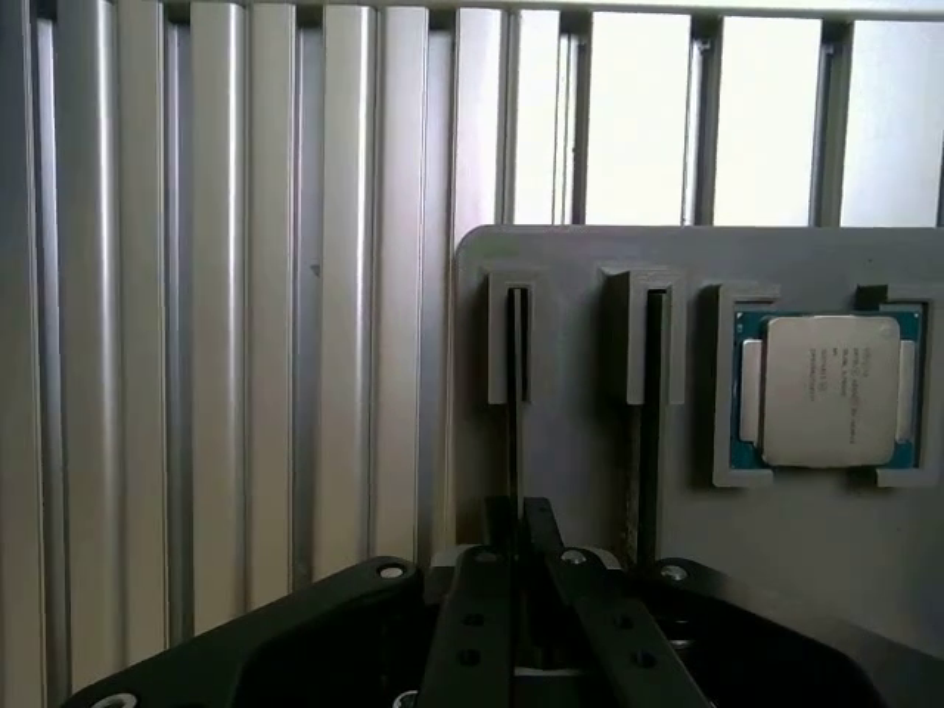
the processor chip at (831, 365), width
Round it. Answer: Around 0.04 meters
please estimate depth for the processor chip at (831, 365)
Round it. Answer: Around 0.16 meters
